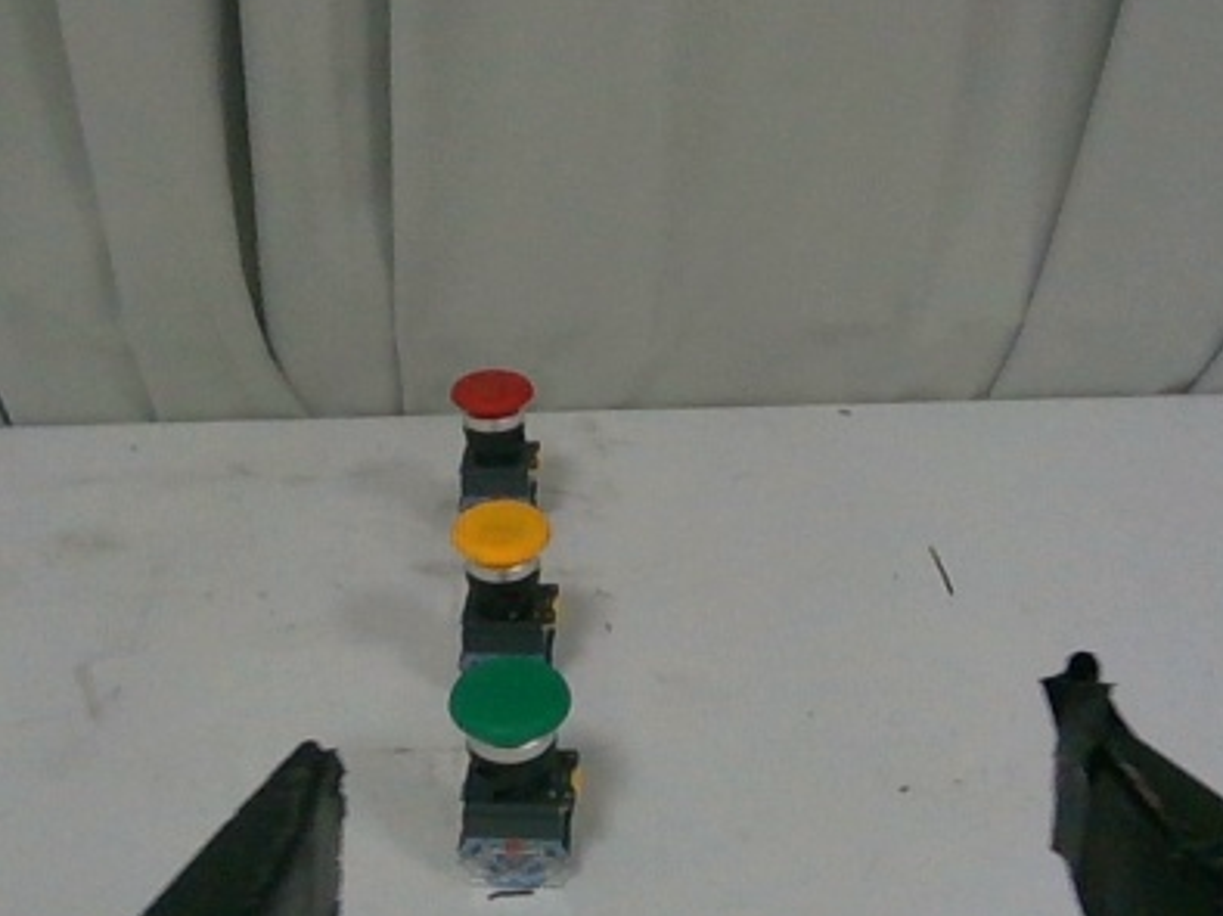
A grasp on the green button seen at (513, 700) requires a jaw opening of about 37 mm.
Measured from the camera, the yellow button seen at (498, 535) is 459 mm away.
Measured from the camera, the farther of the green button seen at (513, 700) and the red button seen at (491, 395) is the red button.
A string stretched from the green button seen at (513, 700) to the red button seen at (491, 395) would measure 208 mm.
